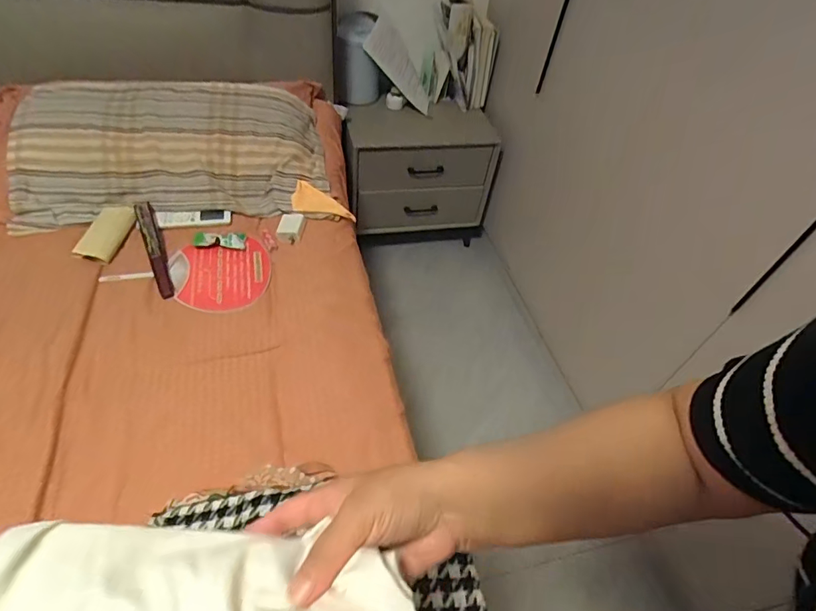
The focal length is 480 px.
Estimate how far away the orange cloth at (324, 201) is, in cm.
116.3
